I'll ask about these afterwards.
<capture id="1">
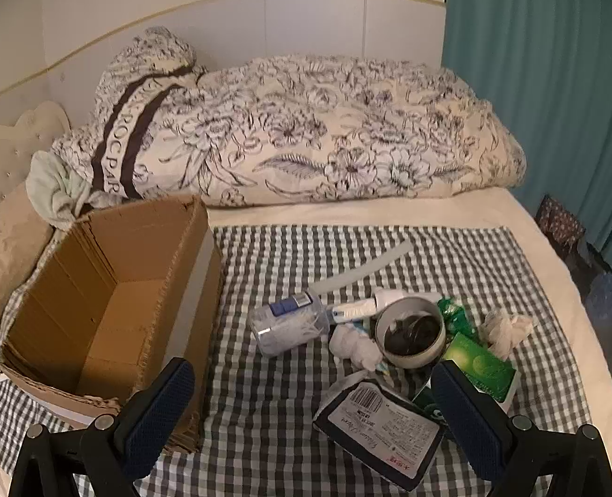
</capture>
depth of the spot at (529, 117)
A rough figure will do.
103 cm

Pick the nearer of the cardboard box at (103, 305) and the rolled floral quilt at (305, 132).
the cardboard box

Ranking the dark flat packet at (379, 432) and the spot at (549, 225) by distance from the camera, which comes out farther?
the spot at (549, 225)

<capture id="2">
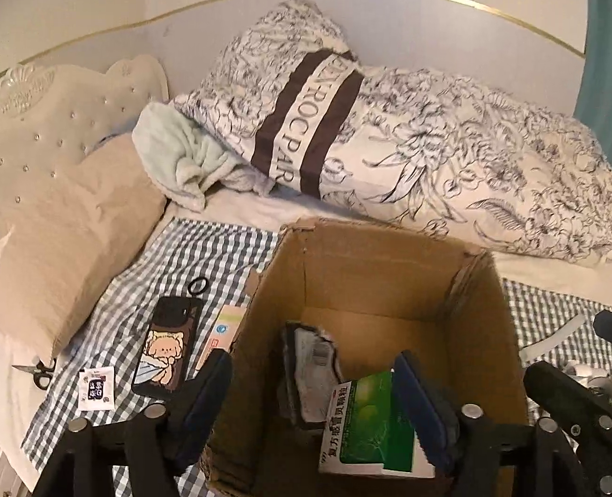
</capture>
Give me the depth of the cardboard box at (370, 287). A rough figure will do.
35 cm

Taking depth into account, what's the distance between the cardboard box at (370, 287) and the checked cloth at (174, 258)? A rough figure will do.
34 cm

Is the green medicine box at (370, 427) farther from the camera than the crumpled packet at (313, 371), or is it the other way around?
the crumpled packet

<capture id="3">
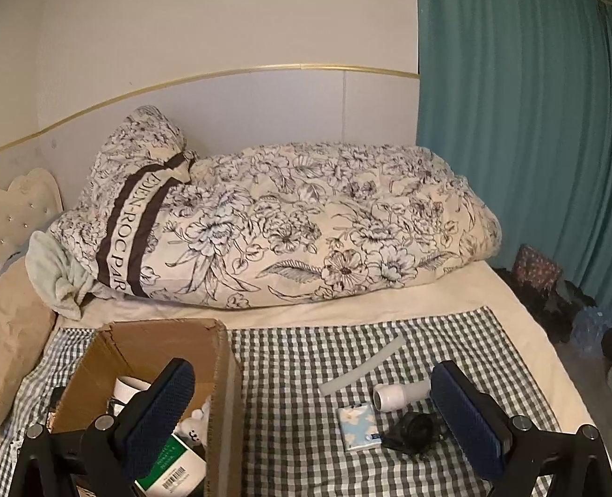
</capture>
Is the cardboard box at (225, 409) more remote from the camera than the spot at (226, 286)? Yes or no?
no

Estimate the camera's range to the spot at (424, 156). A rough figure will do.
87 cm

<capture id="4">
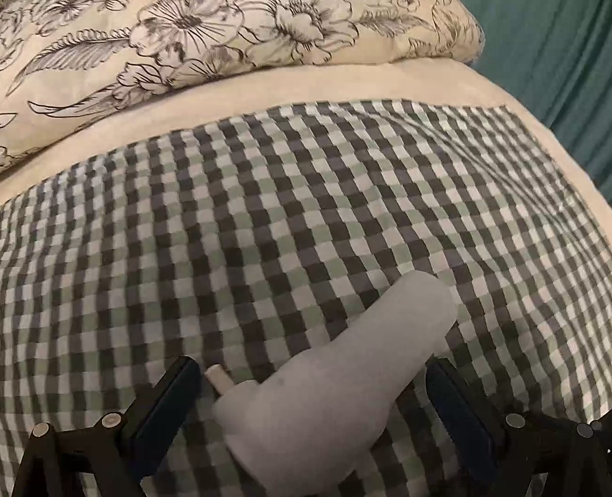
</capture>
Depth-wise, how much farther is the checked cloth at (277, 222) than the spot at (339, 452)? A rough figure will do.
8 cm

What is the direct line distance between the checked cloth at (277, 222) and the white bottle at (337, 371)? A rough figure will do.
9 cm

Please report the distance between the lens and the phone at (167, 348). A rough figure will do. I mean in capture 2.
35 cm

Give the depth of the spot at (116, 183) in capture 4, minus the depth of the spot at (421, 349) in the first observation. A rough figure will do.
-13 cm

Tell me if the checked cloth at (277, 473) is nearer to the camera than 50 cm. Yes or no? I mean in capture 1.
yes

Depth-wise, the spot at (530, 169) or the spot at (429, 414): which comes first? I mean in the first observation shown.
the spot at (429, 414)

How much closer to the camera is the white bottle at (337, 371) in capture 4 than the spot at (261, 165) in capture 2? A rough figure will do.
42 cm

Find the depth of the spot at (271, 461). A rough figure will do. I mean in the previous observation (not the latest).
32 cm

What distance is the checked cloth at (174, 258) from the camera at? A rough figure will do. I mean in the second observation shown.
48 cm

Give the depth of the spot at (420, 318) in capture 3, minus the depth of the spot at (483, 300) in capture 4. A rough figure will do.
42 cm

